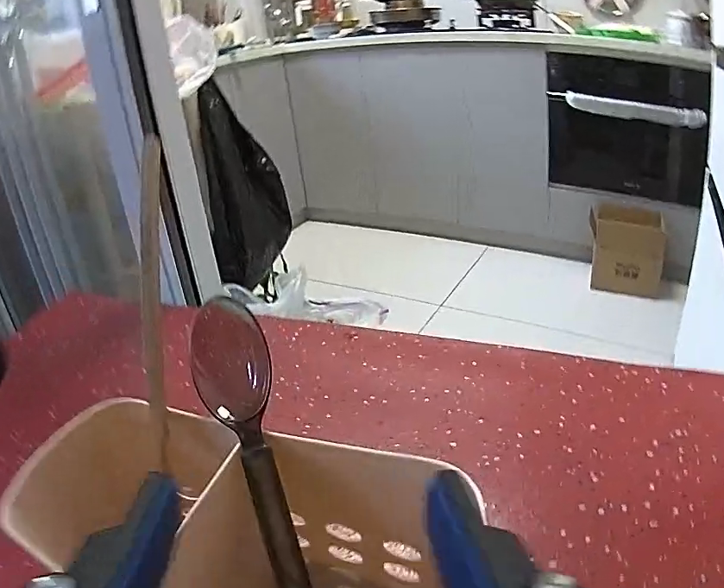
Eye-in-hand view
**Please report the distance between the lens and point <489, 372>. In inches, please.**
16.3in

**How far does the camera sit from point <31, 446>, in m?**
0.364m

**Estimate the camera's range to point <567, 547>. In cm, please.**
26.1cm

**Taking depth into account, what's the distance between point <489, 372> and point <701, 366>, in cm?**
63.2cm

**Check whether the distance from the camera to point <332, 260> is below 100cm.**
No

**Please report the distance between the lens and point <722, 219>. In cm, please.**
77.7cm

